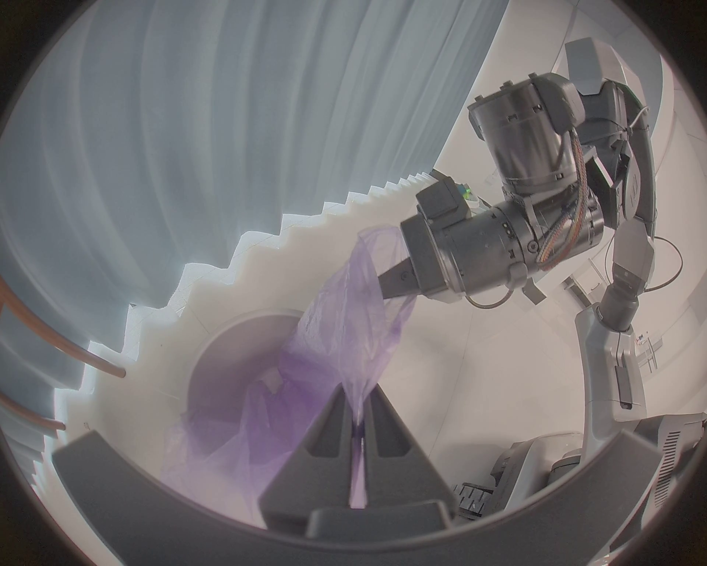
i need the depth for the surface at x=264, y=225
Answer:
59.9 centimetres
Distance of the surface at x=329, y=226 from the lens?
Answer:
80.5 centimetres
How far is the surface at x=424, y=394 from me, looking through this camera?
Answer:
47.4 centimetres
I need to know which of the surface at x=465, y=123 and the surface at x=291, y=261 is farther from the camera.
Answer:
the surface at x=465, y=123
